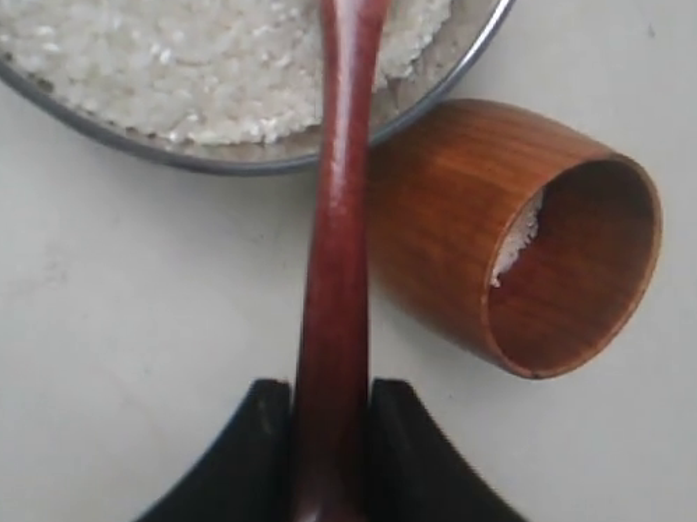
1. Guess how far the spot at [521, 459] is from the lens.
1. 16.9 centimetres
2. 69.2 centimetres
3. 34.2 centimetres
3. 34.2 centimetres
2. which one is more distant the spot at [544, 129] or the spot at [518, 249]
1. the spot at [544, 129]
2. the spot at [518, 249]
2. the spot at [518, 249]
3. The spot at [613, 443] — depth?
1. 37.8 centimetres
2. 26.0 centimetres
1. 37.8 centimetres
